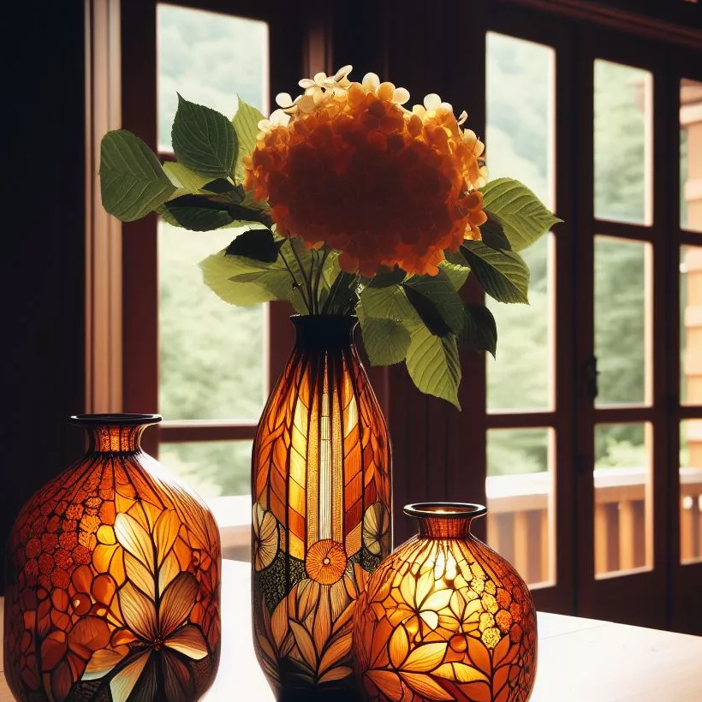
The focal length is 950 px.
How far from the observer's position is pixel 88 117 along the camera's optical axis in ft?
5.67

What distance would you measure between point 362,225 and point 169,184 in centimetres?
16

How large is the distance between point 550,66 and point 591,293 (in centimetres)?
61

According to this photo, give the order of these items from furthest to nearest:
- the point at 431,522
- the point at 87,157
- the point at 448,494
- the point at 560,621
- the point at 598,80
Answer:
the point at 598,80 → the point at 448,494 → the point at 87,157 → the point at 560,621 → the point at 431,522

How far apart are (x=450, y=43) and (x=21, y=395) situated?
121 centimetres

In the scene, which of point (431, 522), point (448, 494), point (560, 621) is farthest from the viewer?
point (448, 494)

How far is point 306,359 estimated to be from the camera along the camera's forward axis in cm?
69

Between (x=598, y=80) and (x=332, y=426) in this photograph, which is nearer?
(x=332, y=426)

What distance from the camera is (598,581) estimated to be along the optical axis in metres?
2.58

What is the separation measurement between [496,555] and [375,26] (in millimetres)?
1648

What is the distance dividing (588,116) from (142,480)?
2.24m

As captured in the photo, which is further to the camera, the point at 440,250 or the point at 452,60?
the point at 452,60

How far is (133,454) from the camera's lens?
2.10 feet

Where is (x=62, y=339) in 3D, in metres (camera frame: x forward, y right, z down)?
(1.71, -0.51, -0.02)

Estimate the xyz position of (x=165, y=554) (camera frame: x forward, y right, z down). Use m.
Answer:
(0.60, -0.12, 0.13)

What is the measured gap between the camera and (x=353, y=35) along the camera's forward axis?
6.81ft

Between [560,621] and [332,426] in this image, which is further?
[560,621]

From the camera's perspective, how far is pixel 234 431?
200 cm

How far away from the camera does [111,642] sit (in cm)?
58

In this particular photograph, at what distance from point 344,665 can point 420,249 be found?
31 cm

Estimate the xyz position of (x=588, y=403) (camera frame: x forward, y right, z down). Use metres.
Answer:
(2.59, 0.65, 0.14)

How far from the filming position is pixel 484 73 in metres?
2.24

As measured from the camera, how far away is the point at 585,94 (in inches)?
102
